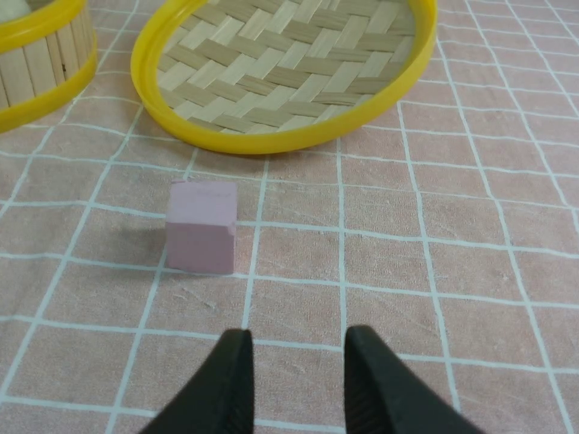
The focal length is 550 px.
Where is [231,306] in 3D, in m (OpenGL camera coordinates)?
(-0.028, -0.044, -0.268)

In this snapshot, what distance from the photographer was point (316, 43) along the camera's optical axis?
0.421 m

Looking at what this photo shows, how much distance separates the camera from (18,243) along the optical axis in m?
0.289

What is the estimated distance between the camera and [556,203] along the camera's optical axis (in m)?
0.349

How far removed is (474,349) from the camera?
261 millimetres

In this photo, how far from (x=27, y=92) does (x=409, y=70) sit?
0.250m

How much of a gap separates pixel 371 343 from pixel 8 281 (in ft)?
0.741

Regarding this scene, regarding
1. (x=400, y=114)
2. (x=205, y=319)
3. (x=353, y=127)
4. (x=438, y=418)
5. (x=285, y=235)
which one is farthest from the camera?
(x=400, y=114)

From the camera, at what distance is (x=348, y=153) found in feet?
1.222

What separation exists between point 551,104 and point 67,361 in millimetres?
397

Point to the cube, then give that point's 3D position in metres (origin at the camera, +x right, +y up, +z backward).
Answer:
(201, 225), at (-0.042, -0.004, -0.261)

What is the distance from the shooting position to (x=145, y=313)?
262 mm

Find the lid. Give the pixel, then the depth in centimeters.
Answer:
(288, 67), 41.4 centimeters

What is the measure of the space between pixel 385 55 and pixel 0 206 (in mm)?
264

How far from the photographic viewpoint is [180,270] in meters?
0.283

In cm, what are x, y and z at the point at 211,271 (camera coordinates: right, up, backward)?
(-4.0, -2.8, -28.1)

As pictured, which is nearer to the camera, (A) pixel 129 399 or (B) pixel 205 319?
(A) pixel 129 399

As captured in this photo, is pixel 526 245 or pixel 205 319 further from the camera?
pixel 526 245

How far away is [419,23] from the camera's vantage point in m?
0.380
